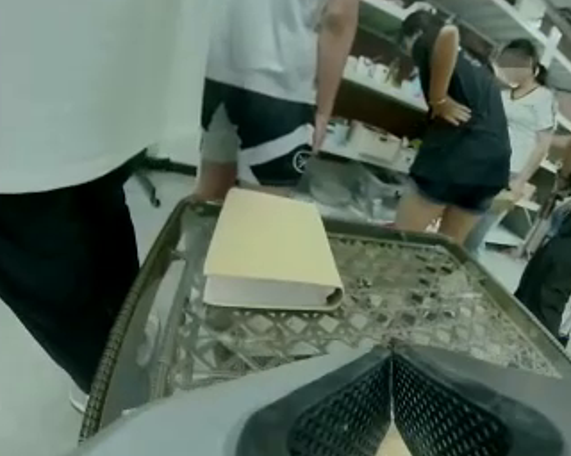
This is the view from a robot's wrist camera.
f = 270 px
The point at (496, 262) appears at a camera distance of 1752mm.
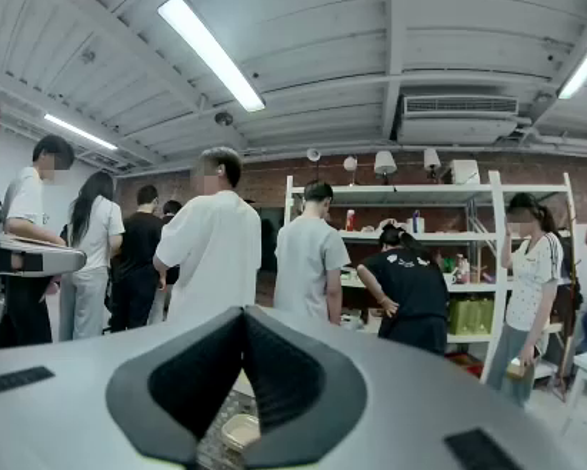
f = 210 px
The point at (199, 33) appears at a camera distance of 851mm.
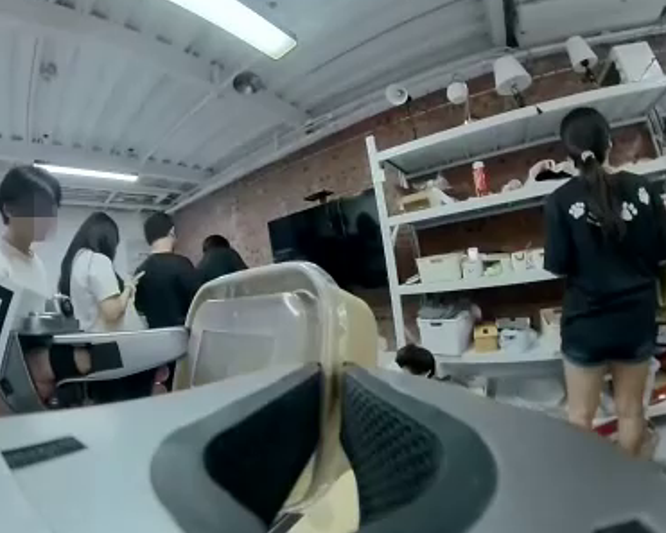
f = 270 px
The point at (198, 148) appears at a camera distance of 2775mm.
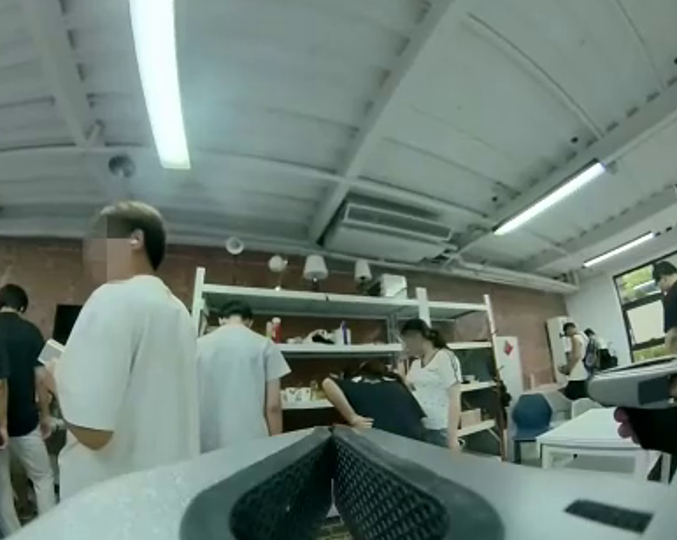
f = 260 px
The point at (295, 237) appears at a camera distance of 2934mm.
